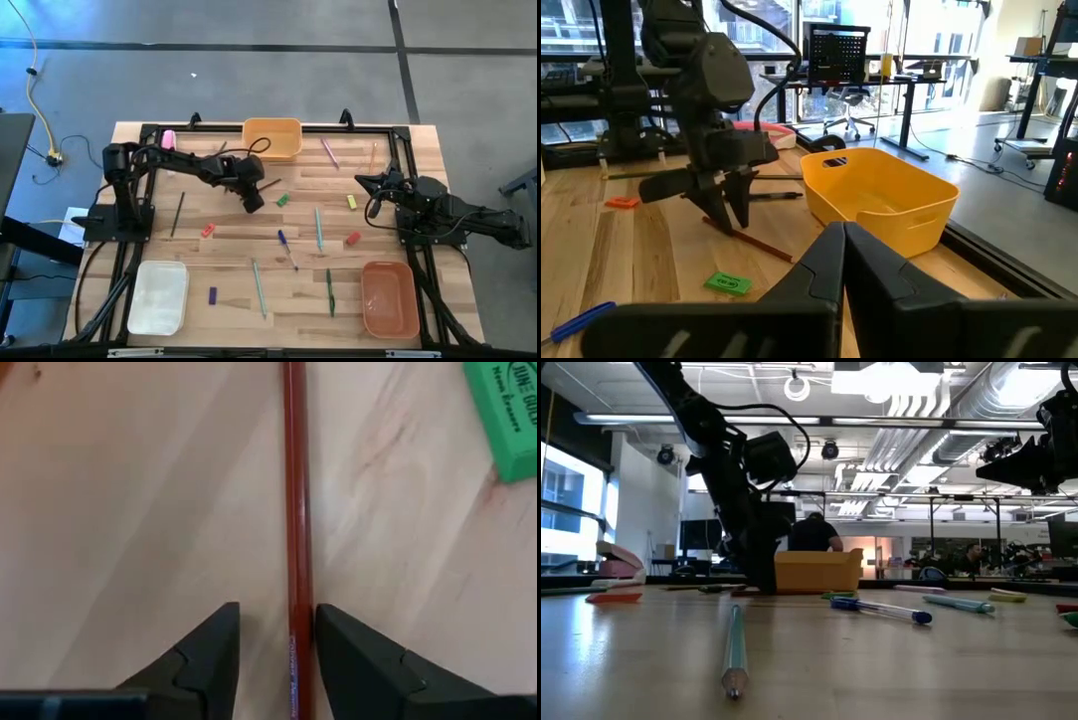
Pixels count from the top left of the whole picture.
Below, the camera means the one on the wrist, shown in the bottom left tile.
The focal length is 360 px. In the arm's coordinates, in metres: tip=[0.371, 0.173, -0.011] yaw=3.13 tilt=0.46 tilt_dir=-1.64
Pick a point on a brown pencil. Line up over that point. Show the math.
Brown pencil: pixel (296, 511)
Spot straight below the gripper: (284, 621)
Offset right in the image: about 0.004 m
Offset up in the image: about 0.033 m
Image right, in the arm's axes = (cos(yaw), sin(yaw)) = (cos(3.13), sin(3.13)) = (-1.000, 0.012)
Image up, in the arm's axes = (-sin(yaw), cos(yaw)) = (-0.012, -1.000)
Move = offset right * image right + offset up * image up = 0.004 * (-1.000, 0.012) + 0.033 * (-0.012, -1.000) = (-0.004, -0.033) m
Target = tip + move = (0.371, 0.173) + (-0.004, -0.033) = (0.367, 0.140) m
Length of the move = sqrt((-0.004)^2 + (-0.033)^2) = 0.033 m
Already lined up (within 0.02 m)? 0.033 >= 0.02, so no
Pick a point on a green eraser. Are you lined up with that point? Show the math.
Green eraser: pixel (517, 411)
Spot straight below the gripper: (284, 621)
Offset right in the image: about 0.073 m
Offset up in the image: about 0.065 m
Image right, in the arm's axes = (cos(yaw), sin(yaw)) = (cos(3.13), sin(3.13)) = (-1.000, 0.012)
Image up, in the arm's axes = (-sin(yaw), cos(yaw)) = (-0.012, -1.000)
Move = offset right * image right + offset up * image up = 0.073 * (-1.000, 0.012) + 0.065 * (-0.012, -1.000) = (-0.074, -0.064) m
Target = tip + move = (0.371, 0.173) + (-0.074, -0.064) = (0.297, 0.109) m
Length of the move = sqrt((-0.074)^2 + (-0.064)^2) = 0.098 m
Lined up (within 0.02 m)? 0.098 >= 0.02, so no
